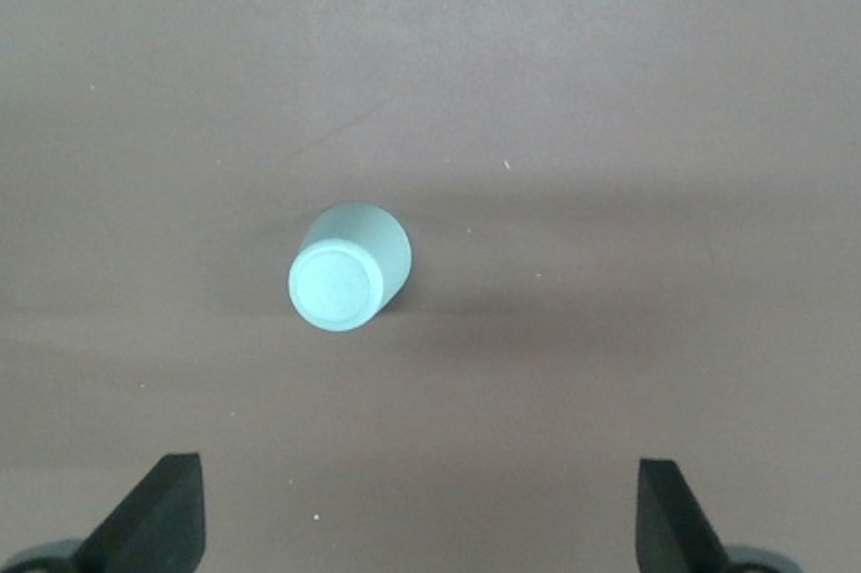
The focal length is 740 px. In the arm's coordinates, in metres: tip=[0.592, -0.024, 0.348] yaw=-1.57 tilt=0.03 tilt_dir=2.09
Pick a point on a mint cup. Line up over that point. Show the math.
Mint cup: pixel (347, 267)
Spot straight below the gripper: (469, 229)
Gap right in the image ≈ -0.068 m
Gap up in the image ≈ -0.007 m
Image right, in the arm's axes = (cos(yaw), sin(yaw)) = (cos(-1.57), sin(-1.57)) = (0.001, -1.000)
Image up, in the arm's axes = (-sin(yaw), cos(yaw)) = (1.000, 0.001)
Move = gap right * image right + gap up * image up = -0.068 * (0.001, -1.000) + (-0.007) * (1.000, 0.001) = (-0.007, 0.068) m
New position = tip + move = (0.592, -0.024) + (-0.007, 0.068) = (0.585, 0.044) m
Length of the move = sqrt((-0.007)^2 + 0.068^2) = 0.068 m
Lined up before moving (within 0.02 m)? 0.068 >= 0.02, so no
